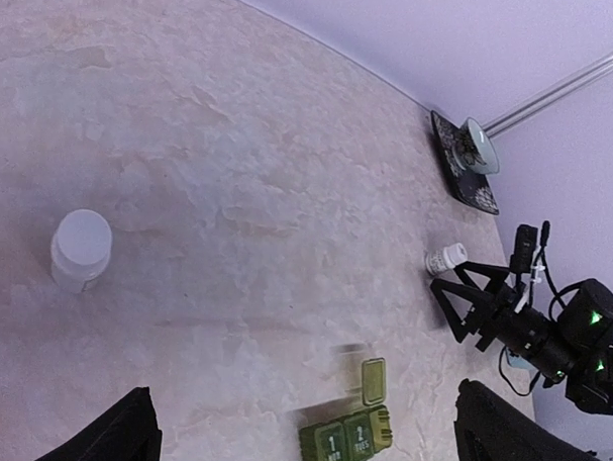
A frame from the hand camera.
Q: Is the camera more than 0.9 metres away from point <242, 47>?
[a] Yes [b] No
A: b
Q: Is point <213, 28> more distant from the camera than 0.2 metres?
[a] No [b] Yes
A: b
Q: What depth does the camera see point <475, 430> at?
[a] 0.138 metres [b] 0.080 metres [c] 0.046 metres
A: b
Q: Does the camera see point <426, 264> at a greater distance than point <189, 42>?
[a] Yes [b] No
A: a
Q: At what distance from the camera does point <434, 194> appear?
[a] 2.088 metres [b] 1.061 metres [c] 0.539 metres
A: c
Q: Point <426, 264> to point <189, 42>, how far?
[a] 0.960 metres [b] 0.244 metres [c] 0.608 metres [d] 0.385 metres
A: d
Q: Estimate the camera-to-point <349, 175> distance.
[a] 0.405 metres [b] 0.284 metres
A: a
